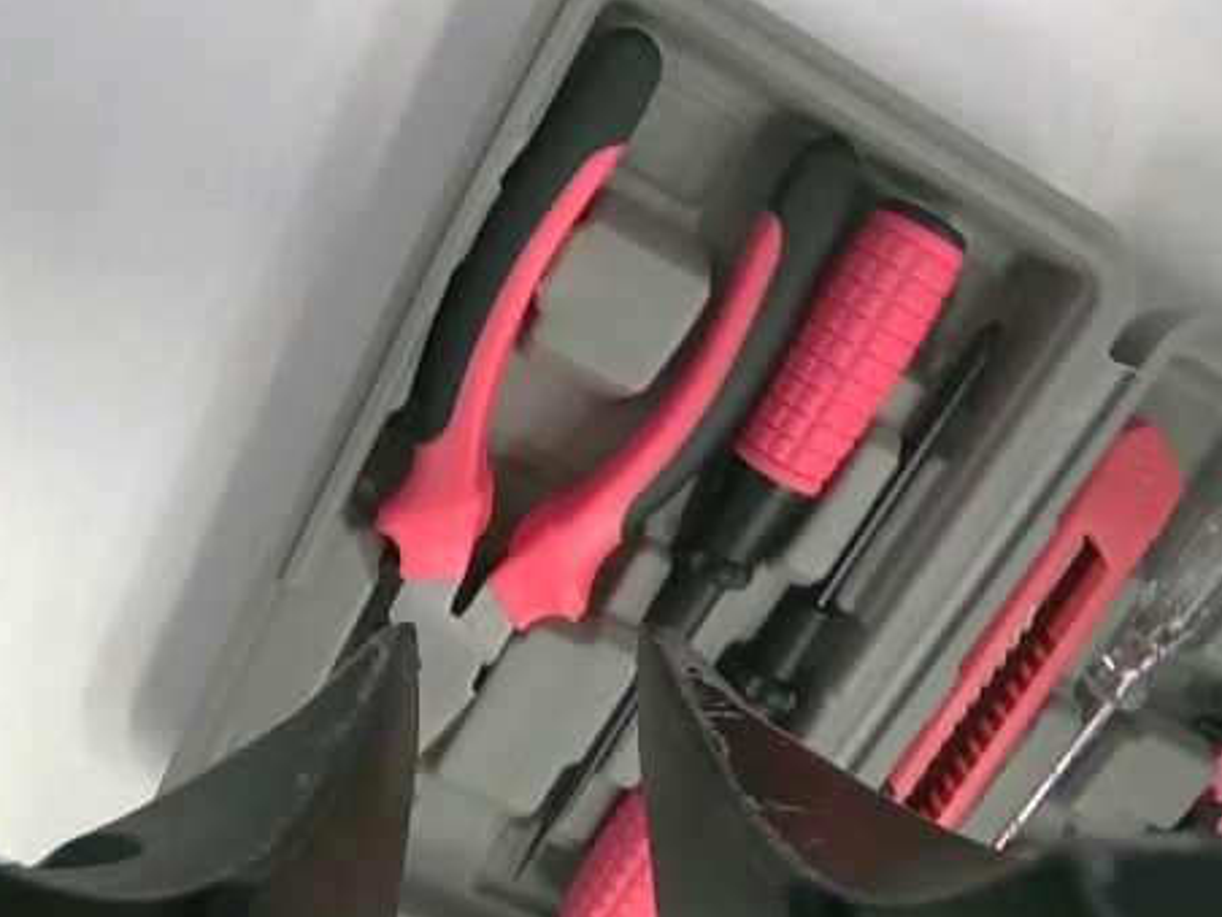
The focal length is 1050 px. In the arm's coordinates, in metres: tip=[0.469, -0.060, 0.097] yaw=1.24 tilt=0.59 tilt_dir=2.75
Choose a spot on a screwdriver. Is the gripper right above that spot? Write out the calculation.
Screwdriver: pixel (823, 380)
Going straight down, the gripper lands at: (509, 442)
Error right in the picture ≈ 0.068 m
Error up in the picture ≈ 0.019 m
Picture right, in the arm's axes = (cos(yaw), sin(yaw)) = (cos(1.24), sin(1.24)) = (0.325, 0.946)
Picture up, in the arm's axes = (-sin(yaw), cos(yaw)) = (-0.946, 0.325)
Move = error right × picture right + error up × picture up = 0.068 × (0.325, 0.946) + 0.019 × (-0.946, 0.325) = (0.004, 0.071) m
Goal = tip + move = (0.469, -0.060) + (0.004, 0.071) = (0.473, 0.011) m
Distance to move = √(0.004² + 0.071²) = 0.071 m
Lined up (within 0.02 m)? 0.071 ≥ 0.02, so no
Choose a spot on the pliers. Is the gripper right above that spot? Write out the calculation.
Pliers: pixel (506, 320)
Going straight down, the gripper lands at: (509, 442)
Error right in the picture ≈ -0.001 m
Error up in the picture ≈ 0.031 m
Picture right, in the arm's axes = (cos(yaw), sin(yaw)) = (cos(1.24), sin(1.24)) = (0.325, 0.946)
Picture up, in the arm's axes = (-sin(yaw), cos(yaw)) = (-0.946, 0.325)
Move = error right × picture right + error up × picture up = -0.001 × (0.325, 0.946) + 0.031 × (-0.946, 0.325) = (-0.030, 0.009) m
Goal = tip + move = (0.469, -0.060) + (-0.030, 0.009) = (0.439, -0.051) m
Distance to move = √((-0.030)² + 0.009²) = 0.031 m
Lined up (within 0.02 m)? 0.031 ≥ 0.02, so no
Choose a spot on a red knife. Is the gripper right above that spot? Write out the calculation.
Red knife: pixel (1050, 609)
Going straight down, the gripper lands at: (509, 442)
Error right in the picture ≈ 0.131 m
Error up in the picture ≈ -0.041 m
Picture right, in the arm's axes = (cos(yaw), sin(yaw)) = (cos(1.24), sin(1.24)) = (0.325, 0.946)
Picture up, in the arm's axes = (-sin(yaw), cos(yaw)) = (-0.946, 0.325)
Move = error right × picture right + error up × picture up = 0.131 × (0.325, 0.946) + (-0.041) × (-0.946, 0.325) = (0.081, 0.111) m
Goal = tip + move = (0.469, -0.060) + (0.081, 0.111) = (0.550, 0.051) m
Distance to move = √(0.081² + 0.111²) = 0.137 m
Lined up (within 0.02 m)? 0.137 ≥ 0.02, so no
